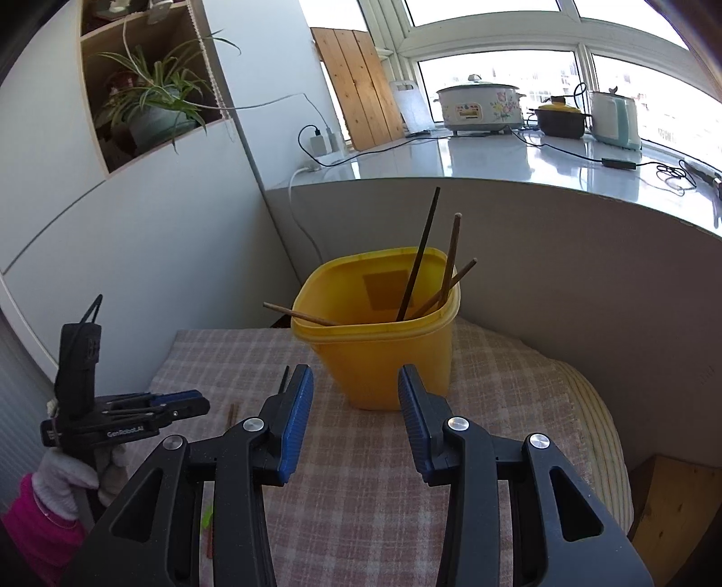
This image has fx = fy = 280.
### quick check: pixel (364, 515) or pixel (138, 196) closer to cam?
pixel (364, 515)

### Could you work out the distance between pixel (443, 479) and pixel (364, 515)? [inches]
7.8

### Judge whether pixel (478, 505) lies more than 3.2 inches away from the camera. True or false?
false

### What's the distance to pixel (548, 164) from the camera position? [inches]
11.2

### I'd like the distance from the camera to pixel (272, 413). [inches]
3.3

